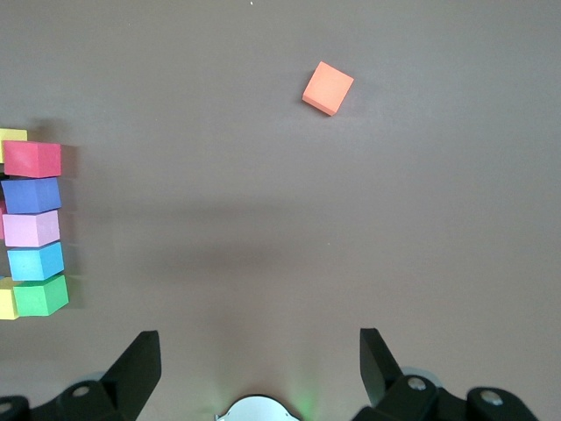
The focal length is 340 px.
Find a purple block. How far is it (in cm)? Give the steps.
Position in the image: (36, 230)
Endpoints: (30, 215), (32, 246)
Apparent size = √((32 - 30)² + (246 - 215)²) = 31 px
Real size ≈ 5.9 cm
Distance from the camera = focal length × real size / apparent size = 340 × 5.9 / 31 = 64.7 cm
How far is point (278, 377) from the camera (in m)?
0.716
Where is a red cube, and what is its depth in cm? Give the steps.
Position in the image: (33, 160)
Endpoints: (31, 177), (32, 142)
Apparent size = √((32 - 31)² + (177 - 142)²) = 35 px
Real size ≈ 6.1 cm
Distance from the camera = focal length × real size / apparent size = 340 × 6.1 / 35 = 59.3 cm
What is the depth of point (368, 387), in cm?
13.3
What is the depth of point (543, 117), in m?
0.597
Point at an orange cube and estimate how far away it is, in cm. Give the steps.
Position in the image: (328, 87)
Endpoints: (317, 107), (337, 70)
Apparent size = √((337 - 317)² + (107 - 70)²) = 42 px
Real size ≈ 6.5 cm
Distance from the camera = focal length × real size / apparent size = 340 × 6.5 / 42 = 52.6 cm
